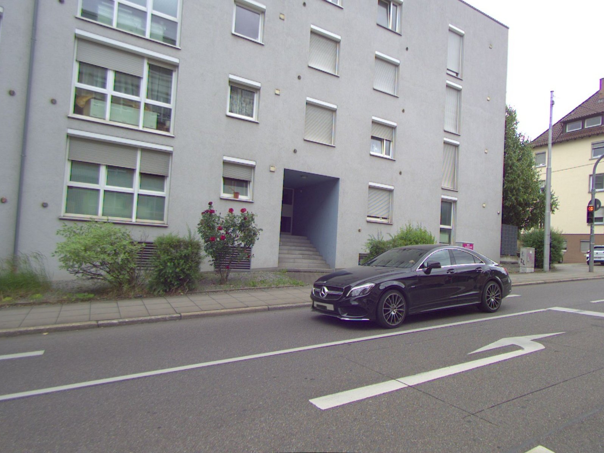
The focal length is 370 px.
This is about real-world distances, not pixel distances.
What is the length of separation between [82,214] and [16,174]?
1.76m

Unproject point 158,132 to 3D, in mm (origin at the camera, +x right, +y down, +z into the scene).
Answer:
(-4442, -2805, 11771)

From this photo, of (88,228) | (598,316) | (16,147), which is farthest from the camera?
(16,147)

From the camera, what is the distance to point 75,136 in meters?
10.9

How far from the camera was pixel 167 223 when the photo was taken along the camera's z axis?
1187cm

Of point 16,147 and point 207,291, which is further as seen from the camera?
point 16,147

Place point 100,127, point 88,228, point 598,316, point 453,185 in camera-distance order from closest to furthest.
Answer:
point 598,316
point 88,228
point 100,127
point 453,185

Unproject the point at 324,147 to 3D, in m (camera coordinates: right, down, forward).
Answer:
(0.89, -2.98, 14.69)

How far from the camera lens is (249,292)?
31.2 feet

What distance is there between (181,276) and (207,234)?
143cm

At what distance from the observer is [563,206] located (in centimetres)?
3484

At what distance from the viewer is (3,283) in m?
8.49

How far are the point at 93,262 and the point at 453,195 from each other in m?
15.7

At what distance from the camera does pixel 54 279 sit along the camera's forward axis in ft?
33.7

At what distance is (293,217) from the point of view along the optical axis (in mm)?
18194

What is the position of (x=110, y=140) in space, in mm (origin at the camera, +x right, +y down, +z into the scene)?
(-5664, -2433, 11262)

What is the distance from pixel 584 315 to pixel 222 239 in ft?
28.9

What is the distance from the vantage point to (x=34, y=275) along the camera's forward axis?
9099mm

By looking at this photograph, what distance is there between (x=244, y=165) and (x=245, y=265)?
3.39 meters

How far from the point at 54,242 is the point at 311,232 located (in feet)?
32.3

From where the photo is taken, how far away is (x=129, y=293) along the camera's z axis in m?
8.90

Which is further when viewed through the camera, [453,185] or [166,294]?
[453,185]

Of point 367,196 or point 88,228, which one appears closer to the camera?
point 88,228
